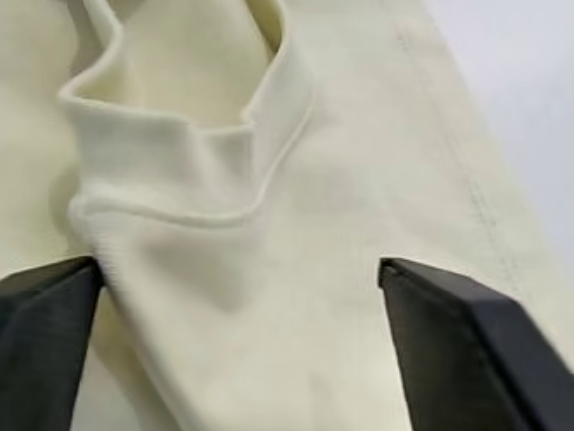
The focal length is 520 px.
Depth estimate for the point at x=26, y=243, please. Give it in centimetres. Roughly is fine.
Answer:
About 10 centimetres from the camera.
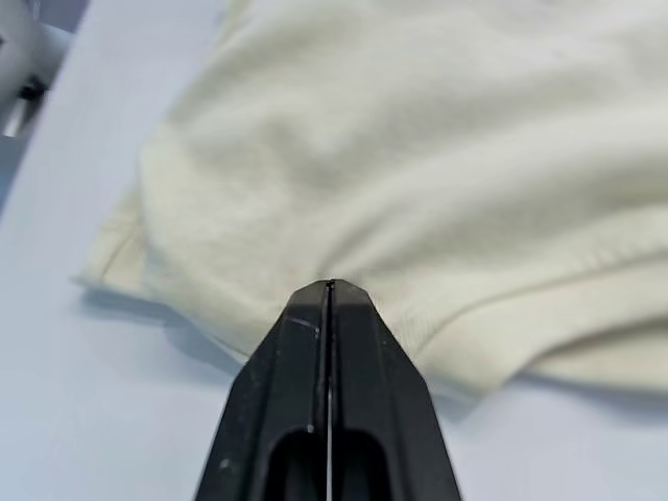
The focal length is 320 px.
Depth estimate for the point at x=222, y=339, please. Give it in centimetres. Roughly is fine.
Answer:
About 9 centimetres from the camera.
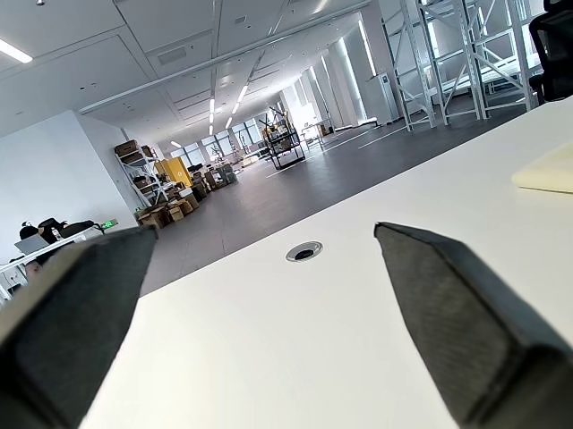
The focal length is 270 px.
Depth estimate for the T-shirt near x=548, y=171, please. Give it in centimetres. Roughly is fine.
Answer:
About 38 centimetres from the camera.
